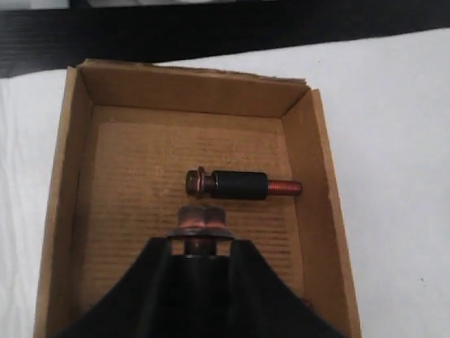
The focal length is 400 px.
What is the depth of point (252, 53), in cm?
32.2
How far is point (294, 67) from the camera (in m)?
0.321
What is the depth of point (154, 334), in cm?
8.0
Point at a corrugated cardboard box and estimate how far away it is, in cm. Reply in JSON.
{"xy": [70, 194], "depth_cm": 22.6}
